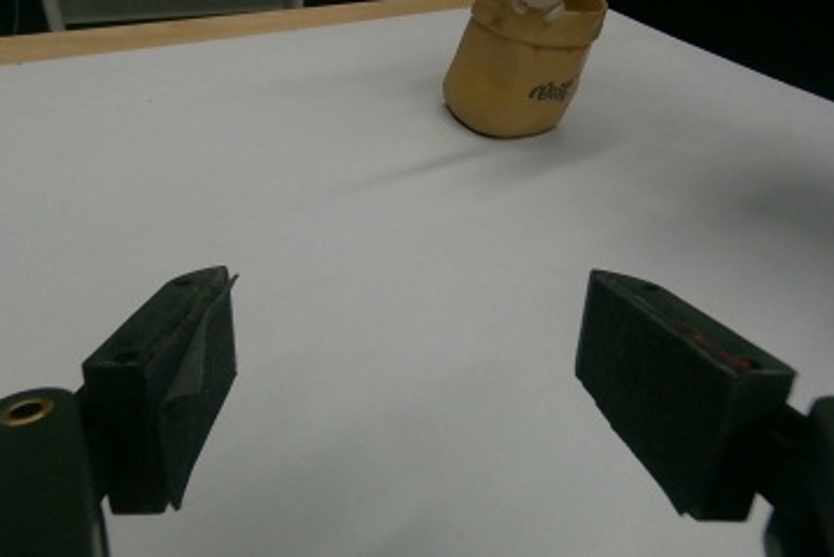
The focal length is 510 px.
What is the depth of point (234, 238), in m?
0.231
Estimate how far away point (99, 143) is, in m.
0.270
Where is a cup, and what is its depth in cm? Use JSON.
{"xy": [522, 71], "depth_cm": 29.4}
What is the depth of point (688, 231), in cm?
28.1
